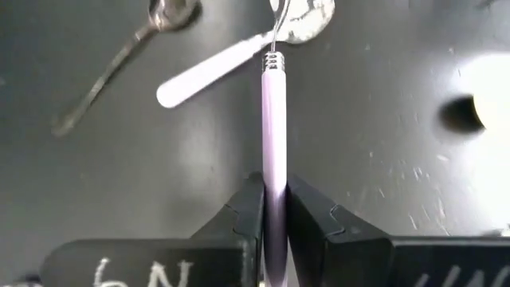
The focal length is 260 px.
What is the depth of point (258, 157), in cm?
21.0
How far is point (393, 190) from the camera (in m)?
0.213
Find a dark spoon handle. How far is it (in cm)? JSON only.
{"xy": [66, 122], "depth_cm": 20.4}
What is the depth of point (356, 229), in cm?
6.1
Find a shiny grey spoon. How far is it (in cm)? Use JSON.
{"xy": [170, 12], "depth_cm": 20.4}
